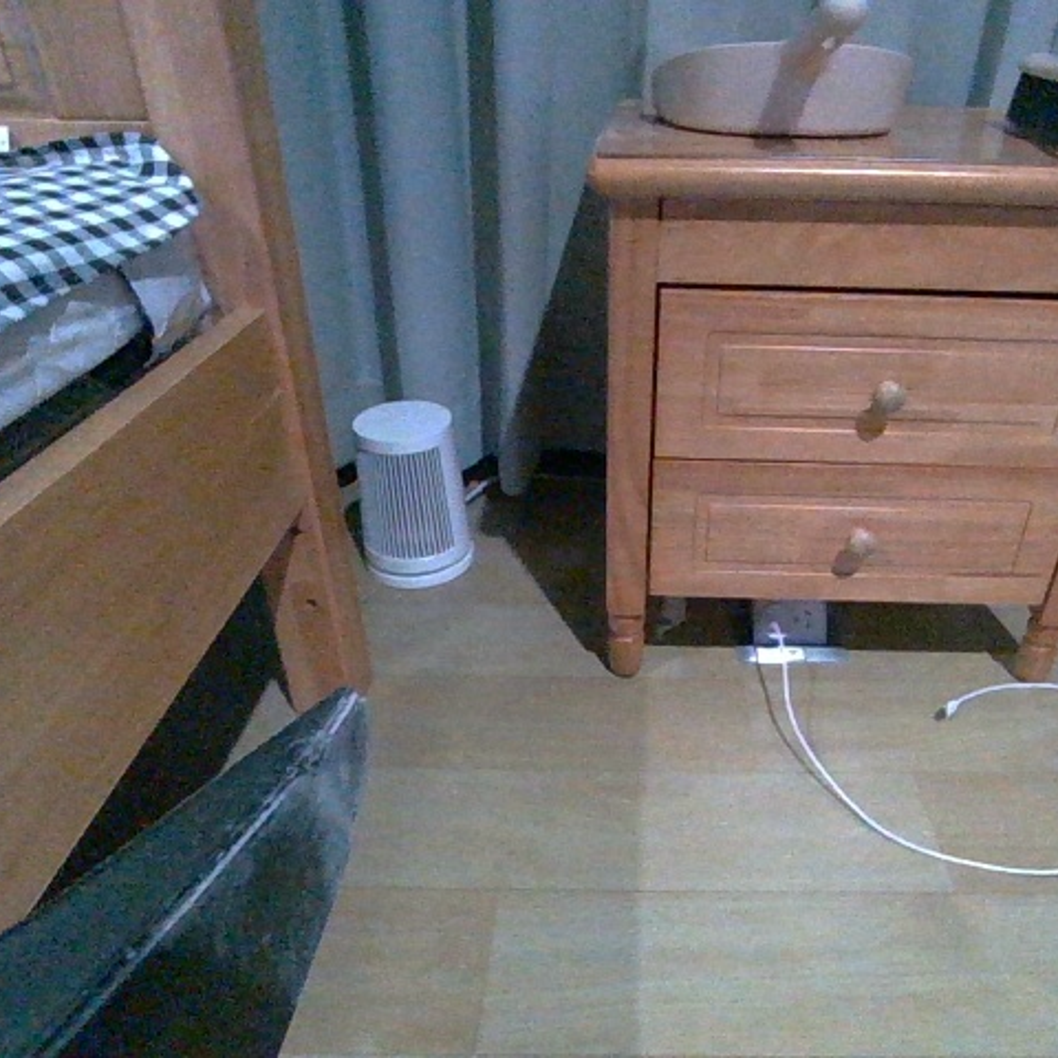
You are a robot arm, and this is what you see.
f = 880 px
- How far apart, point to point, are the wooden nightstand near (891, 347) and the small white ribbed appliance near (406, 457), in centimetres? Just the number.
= 51
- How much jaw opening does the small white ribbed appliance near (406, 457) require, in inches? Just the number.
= 4
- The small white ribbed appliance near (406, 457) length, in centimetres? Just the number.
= 22
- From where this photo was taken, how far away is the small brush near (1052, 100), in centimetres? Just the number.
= 74
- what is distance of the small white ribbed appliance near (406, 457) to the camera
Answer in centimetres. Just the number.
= 94
